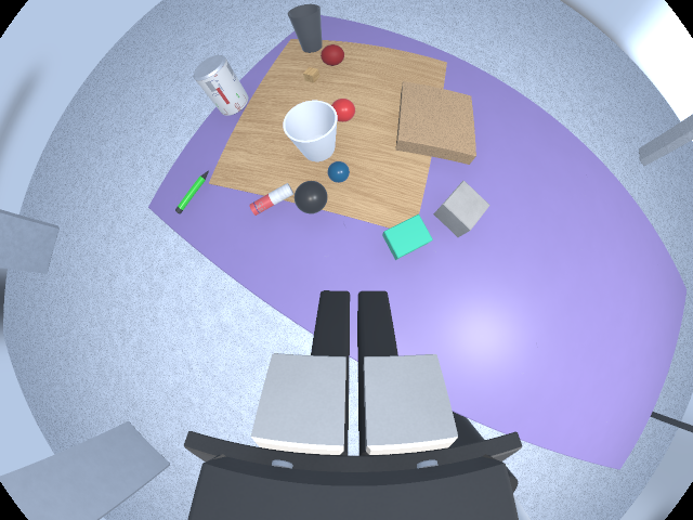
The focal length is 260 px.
The camera sees the battery seen at (271,199) at a depth of 14.7 inches.
The camera sees the block seen at (406,236) at a depth of 13.6 inches.
The camera sees the cup seen at (312,127) at a depth of 14.9 inches.
The camera sees the box seen at (436,124) at a depth of 14.1 inches.
The camera sees the ball seen at (311,197) at a depth of 13.4 inches.
The camera sees the point at (620,314) at a depth of 12.7 inches.
The depth of the point at (183,169) is 16.5 inches.
Taking the point at (479,343) as the reference, the point at (107,308) is farther away by 28.7 inches.
